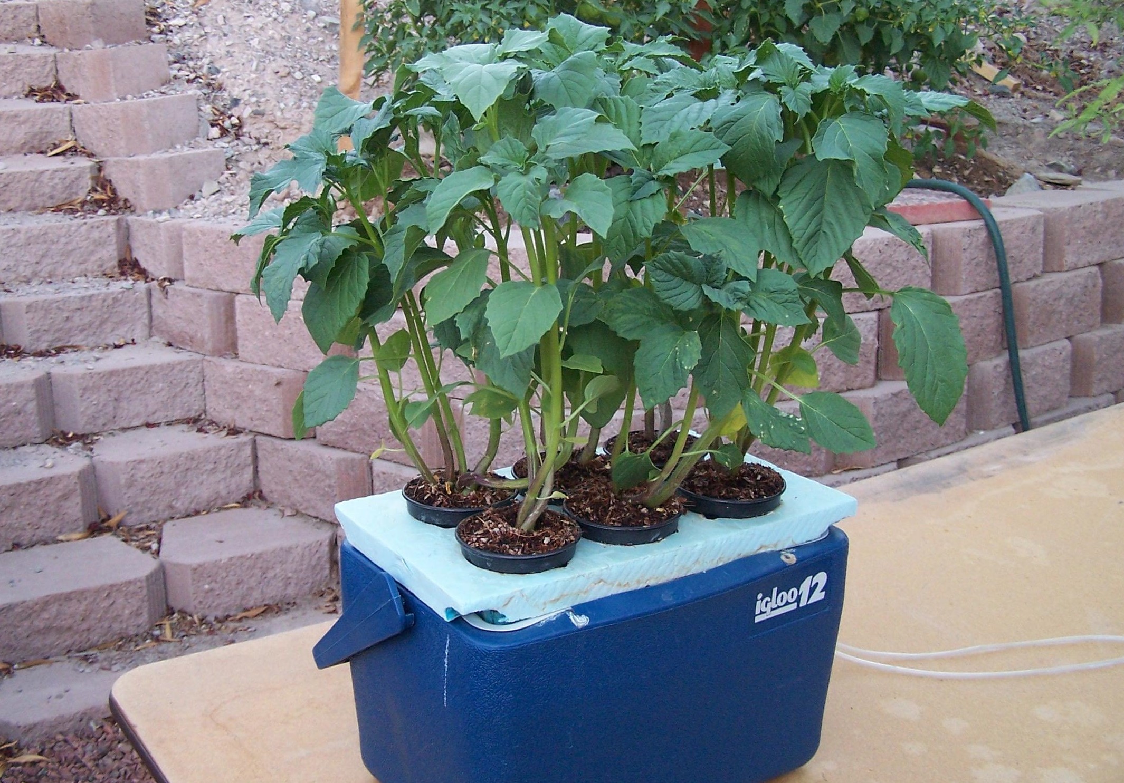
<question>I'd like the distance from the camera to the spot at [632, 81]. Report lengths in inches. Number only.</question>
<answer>44.3</answer>
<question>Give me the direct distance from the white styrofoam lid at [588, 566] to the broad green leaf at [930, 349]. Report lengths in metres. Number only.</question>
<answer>0.285</answer>
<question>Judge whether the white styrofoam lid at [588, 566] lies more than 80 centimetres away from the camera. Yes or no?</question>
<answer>yes</answer>
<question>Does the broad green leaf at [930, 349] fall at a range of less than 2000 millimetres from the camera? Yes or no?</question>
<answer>yes</answer>
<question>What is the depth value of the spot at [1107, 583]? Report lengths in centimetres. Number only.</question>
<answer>150.6</answer>
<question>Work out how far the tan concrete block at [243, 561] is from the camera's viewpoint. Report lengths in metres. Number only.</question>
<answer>1.887</answer>
